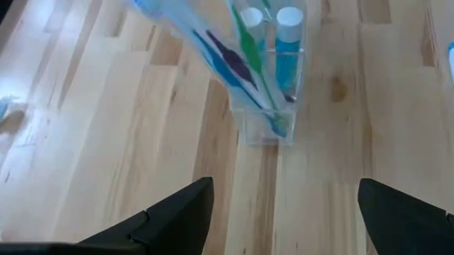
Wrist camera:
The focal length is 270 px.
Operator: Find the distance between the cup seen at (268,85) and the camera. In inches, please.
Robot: approx. 9.1in
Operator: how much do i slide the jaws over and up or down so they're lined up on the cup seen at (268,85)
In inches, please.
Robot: left: 0.2in, then up: 1.1in
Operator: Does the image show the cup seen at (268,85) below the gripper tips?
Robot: no
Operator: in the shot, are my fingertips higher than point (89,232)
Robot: yes
